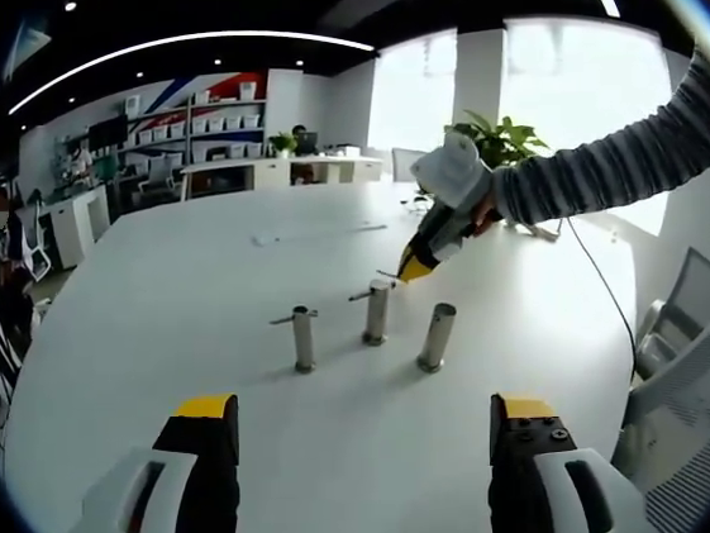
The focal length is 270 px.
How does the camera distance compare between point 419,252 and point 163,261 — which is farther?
point 163,261

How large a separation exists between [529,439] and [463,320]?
261mm

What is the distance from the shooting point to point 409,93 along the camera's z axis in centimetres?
322.4

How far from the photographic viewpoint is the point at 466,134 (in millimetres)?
739

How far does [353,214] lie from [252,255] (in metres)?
0.338

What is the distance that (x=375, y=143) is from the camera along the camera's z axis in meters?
4.097

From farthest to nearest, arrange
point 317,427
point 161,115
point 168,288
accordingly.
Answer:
point 161,115
point 168,288
point 317,427

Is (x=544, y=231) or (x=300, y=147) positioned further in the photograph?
(x=300, y=147)

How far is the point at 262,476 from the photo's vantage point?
0.132m

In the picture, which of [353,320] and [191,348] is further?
[353,320]

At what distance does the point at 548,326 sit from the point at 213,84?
19.720 ft

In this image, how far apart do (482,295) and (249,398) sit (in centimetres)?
33.6

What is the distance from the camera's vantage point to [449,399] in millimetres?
203

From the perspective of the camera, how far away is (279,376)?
21.8 centimetres

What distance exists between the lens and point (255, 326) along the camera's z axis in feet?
0.908

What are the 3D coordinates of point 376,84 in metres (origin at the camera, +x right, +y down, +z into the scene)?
(0.347, -3.064, 3.750)

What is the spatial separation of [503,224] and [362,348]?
30.03 inches

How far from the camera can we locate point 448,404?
198mm

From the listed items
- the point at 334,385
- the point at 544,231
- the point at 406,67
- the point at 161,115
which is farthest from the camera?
the point at 161,115

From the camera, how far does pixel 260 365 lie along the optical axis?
0.227 meters

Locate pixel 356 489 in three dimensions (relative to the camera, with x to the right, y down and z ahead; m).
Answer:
(0.000, 0.145, 0.131)

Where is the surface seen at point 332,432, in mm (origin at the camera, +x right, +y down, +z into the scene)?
(-17, 123, 172)

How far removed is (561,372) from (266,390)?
311mm
